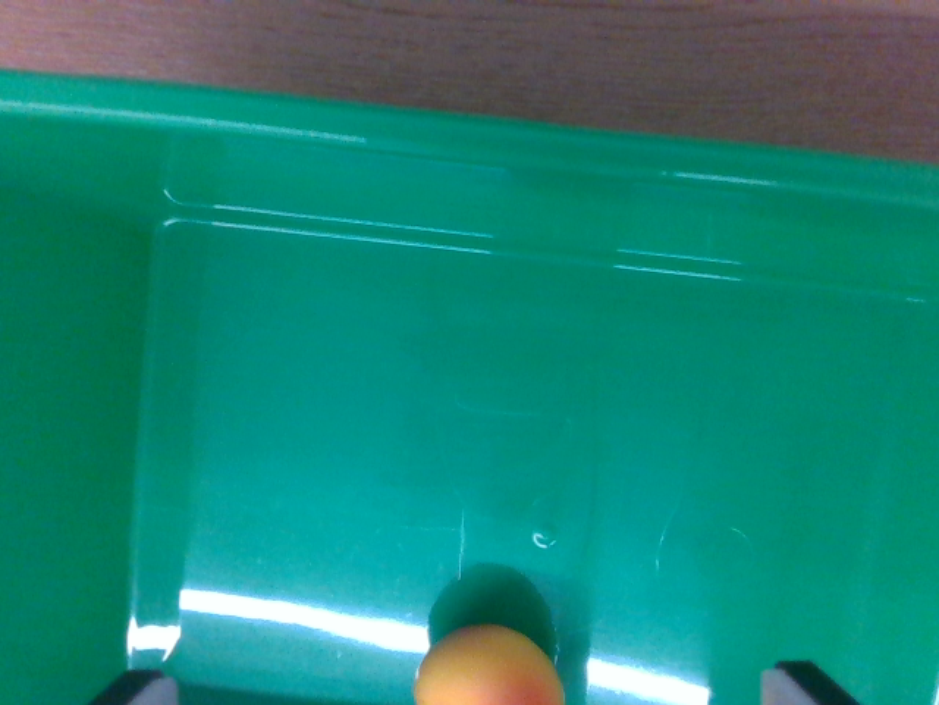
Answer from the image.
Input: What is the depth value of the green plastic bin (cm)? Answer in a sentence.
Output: The depth of the green plastic bin is 37.0 cm.
